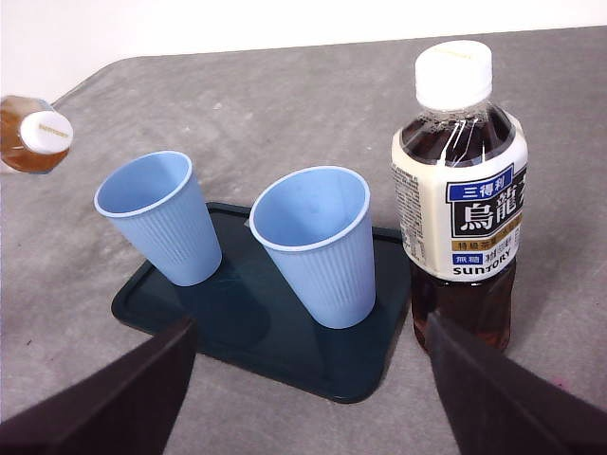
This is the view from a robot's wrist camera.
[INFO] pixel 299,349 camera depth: 33 cm
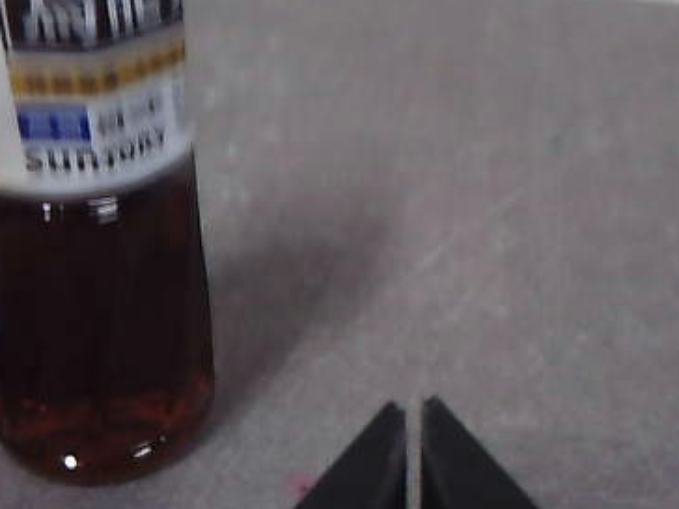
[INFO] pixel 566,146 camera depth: 43 cm
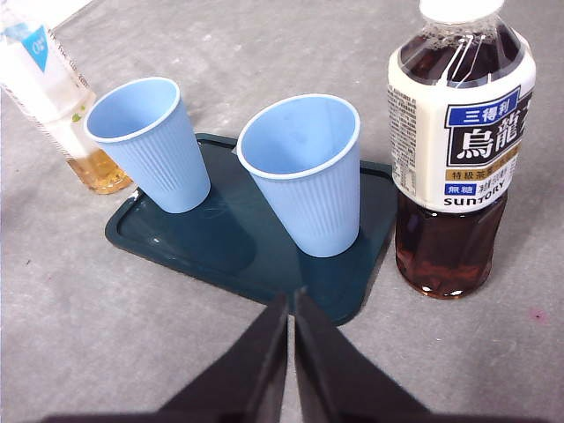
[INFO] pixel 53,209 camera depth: 44 cm
